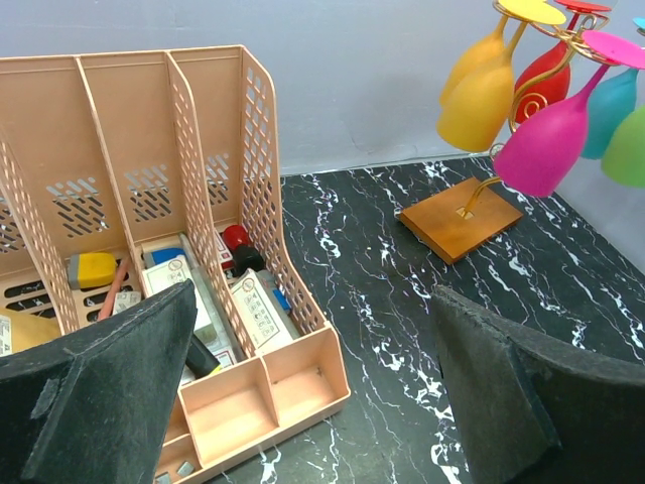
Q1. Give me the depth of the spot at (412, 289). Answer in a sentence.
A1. The spot at (412, 289) sits about 588 millimetres away.

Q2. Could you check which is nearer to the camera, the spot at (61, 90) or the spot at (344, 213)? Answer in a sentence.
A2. I'd say the spot at (61, 90).

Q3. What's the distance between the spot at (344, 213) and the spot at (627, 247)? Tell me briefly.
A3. Around 543 millimetres.

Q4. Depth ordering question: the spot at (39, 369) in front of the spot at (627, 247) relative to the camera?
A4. Yes

